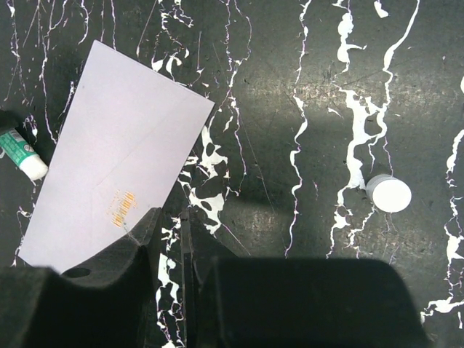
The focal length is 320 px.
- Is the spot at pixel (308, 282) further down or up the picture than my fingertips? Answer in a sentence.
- The spot at pixel (308, 282) is further down in the picture.
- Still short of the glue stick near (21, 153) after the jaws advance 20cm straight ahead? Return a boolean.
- false
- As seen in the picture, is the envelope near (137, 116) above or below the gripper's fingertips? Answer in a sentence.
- The envelope near (137, 116) appears above the gripper's fingertips in the picture.
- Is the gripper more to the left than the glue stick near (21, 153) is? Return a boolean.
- false
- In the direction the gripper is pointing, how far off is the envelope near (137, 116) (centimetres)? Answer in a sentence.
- That'd be 11.2cm.
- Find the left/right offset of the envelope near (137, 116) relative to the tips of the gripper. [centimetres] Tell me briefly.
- About 2.9cm left, I think.
